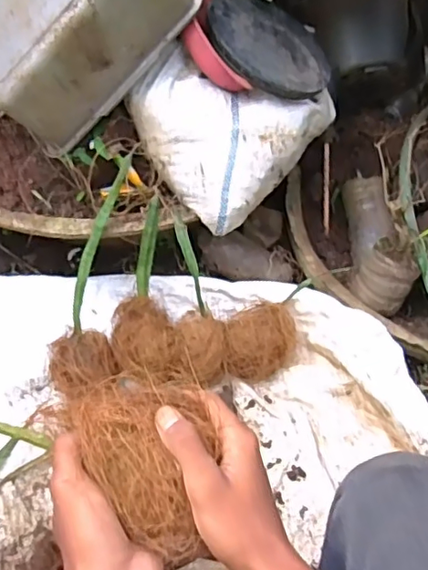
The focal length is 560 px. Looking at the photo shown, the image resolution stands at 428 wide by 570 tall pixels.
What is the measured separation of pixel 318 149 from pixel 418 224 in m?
0.219

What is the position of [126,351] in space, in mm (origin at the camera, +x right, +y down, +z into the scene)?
(-125, 95, 808)

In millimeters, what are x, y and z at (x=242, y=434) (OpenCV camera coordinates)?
(20, 104, 393)

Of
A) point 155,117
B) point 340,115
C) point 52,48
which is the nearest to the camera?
point 52,48

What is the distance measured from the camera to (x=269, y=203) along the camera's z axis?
3.233 ft

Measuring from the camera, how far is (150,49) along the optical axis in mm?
723

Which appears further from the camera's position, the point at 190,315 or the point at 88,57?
the point at 190,315

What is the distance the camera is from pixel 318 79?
31.72 inches

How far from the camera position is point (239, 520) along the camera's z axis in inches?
13.98

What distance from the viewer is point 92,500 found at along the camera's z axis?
357 millimetres

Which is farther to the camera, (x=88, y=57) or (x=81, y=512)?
(x=88, y=57)

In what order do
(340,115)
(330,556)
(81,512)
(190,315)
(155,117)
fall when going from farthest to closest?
(340,115), (190,315), (155,117), (330,556), (81,512)

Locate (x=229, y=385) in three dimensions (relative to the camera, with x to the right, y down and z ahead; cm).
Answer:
(2.4, 15.4, 86.7)

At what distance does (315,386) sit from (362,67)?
0.556 meters

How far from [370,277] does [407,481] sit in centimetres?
48.3

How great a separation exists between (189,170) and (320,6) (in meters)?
0.440

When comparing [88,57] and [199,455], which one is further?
[88,57]

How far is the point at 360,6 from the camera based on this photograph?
96.5 centimetres

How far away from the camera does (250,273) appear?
905mm

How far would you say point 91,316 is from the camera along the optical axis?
2.932 ft

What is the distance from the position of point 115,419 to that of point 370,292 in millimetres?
579

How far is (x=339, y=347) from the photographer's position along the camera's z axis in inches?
32.16

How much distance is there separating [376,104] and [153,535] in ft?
3.187
